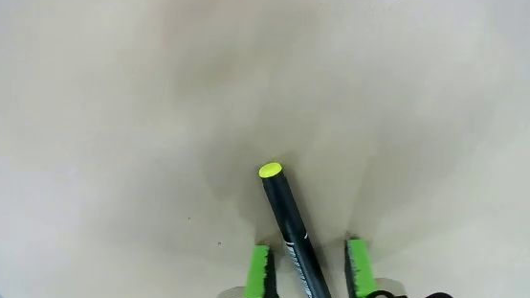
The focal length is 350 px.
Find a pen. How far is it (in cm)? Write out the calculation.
Position in the image: (303, 262)
Edge pixels: (295, 267), (317, 258)
Size in the image = √((317 − 295)² + (267 − 258)²) = 24 px
Physical size ≈ 1.1 cm
Distance from the camera = focal length × physical size / size in the image = 350 × 1.1 / 24 = 16.0 cm
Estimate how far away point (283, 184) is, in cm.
13.6
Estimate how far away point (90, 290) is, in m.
0.179
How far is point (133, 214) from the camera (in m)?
0.153
